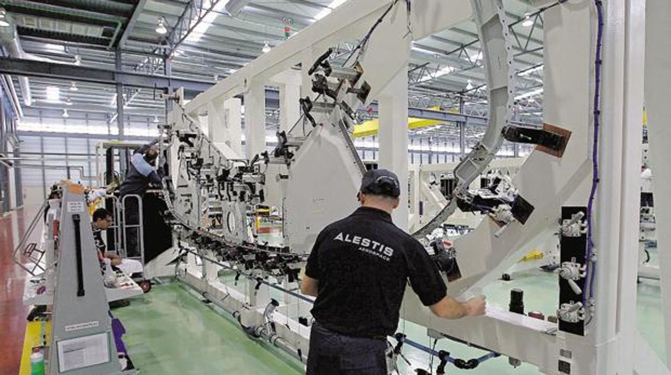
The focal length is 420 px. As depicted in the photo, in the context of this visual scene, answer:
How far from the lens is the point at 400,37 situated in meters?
2.13

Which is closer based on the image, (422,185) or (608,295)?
(608,295)

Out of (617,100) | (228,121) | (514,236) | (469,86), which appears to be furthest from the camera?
(469,86)

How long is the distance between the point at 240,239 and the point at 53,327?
5.22 feet

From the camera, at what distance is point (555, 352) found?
157 cm

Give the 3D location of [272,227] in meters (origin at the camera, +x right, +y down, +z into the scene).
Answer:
(-1.95, 1.24, 13.00)

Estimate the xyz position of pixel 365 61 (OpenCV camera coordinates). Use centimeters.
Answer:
(17, -70, 233)

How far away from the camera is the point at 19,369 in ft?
11.5

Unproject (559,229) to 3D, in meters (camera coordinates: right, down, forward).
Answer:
(0.82, 0.15, 1.54)

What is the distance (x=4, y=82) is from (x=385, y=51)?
16.1 metres

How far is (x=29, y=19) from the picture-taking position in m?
8.41

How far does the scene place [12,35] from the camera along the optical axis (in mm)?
7859

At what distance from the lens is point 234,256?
395 cm

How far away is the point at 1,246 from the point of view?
880 centimetres

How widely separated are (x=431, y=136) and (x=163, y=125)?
2082 centimetres

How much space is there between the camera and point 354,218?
1.70m

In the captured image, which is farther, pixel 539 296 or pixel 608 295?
pixel 539 296

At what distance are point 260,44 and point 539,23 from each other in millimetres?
6359

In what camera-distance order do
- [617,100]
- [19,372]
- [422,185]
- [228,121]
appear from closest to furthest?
[617,100] → [19,372] → [228,121] → [422,185]

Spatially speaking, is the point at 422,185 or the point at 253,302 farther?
the point at 422,185

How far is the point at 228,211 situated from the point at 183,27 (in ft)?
22.7

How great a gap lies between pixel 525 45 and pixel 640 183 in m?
9.78

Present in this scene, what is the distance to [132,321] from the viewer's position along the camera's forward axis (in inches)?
185
